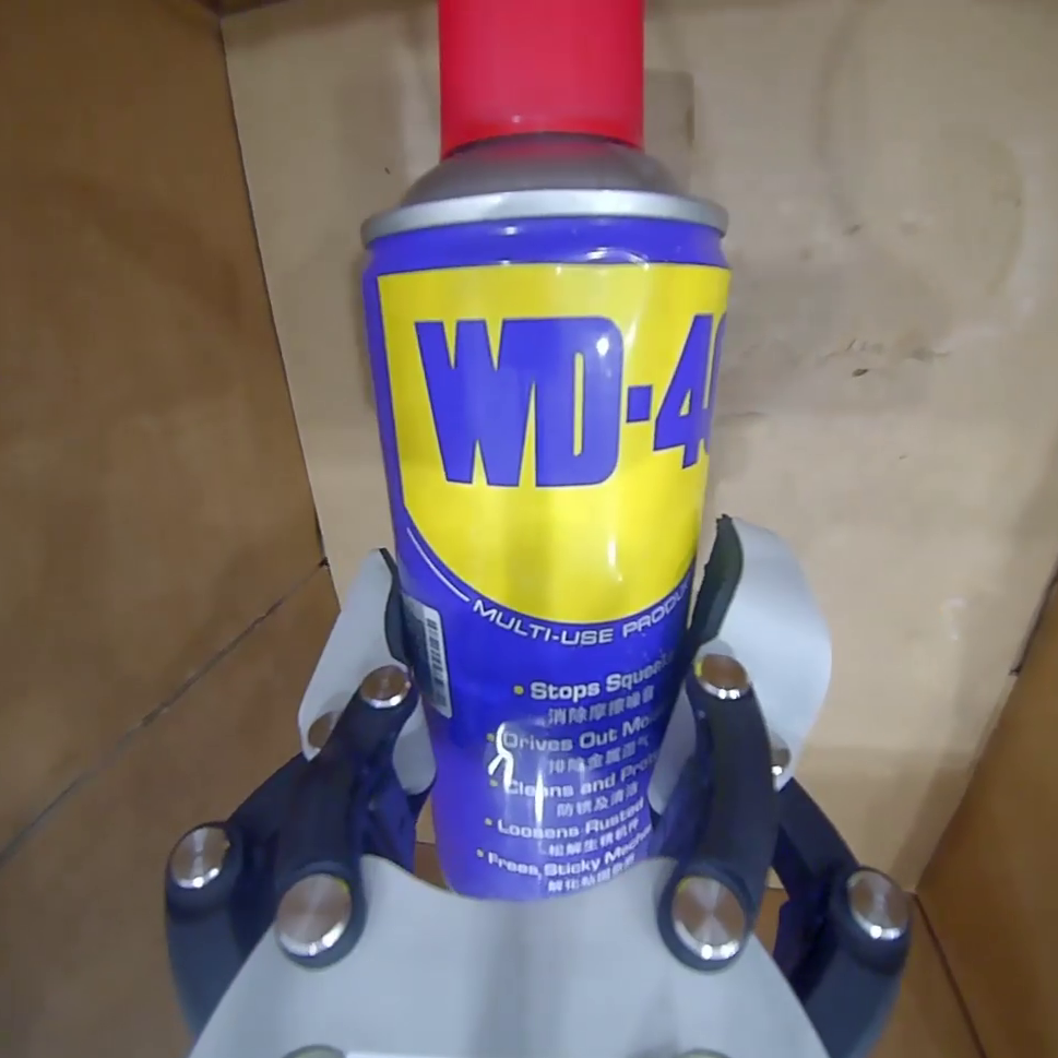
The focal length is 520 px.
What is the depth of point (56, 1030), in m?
0.082
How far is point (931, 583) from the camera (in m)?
0.136
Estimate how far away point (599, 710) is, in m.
0.094
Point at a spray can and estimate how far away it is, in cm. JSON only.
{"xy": [545, 289], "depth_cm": 6.3}
